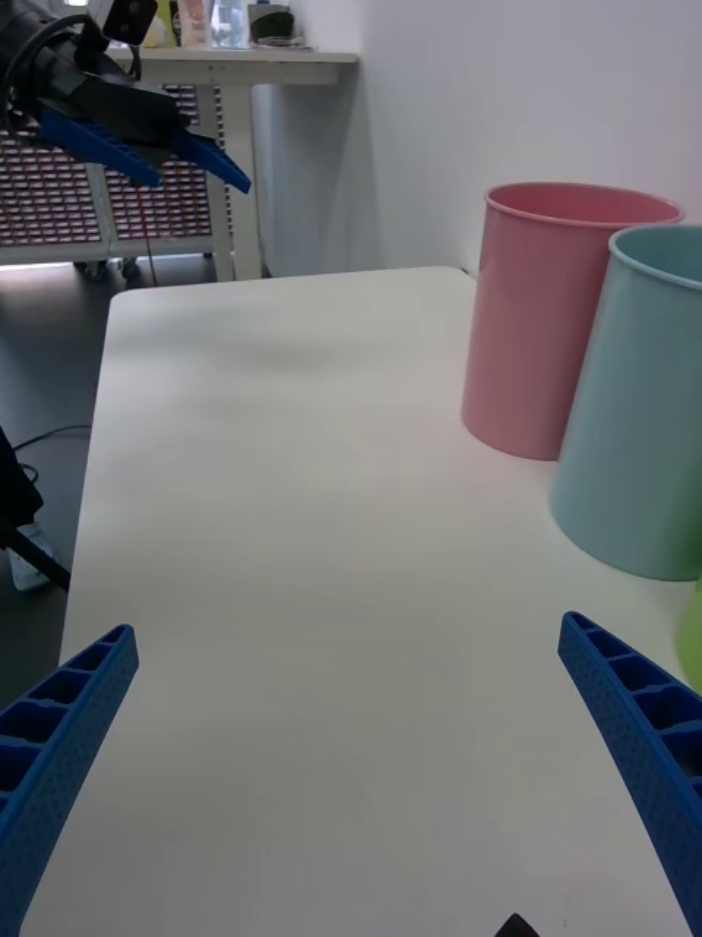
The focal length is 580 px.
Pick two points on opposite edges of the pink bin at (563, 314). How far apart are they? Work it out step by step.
Actual size: about 27.0 cm
Edges: (554, 460), (587, 184)
Size in the image = sqrt((587 - 554)^2 + (460 - 184)^2) = 278 px
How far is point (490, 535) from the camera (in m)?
0.474
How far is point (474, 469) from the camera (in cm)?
54.7
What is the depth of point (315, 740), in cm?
33.1
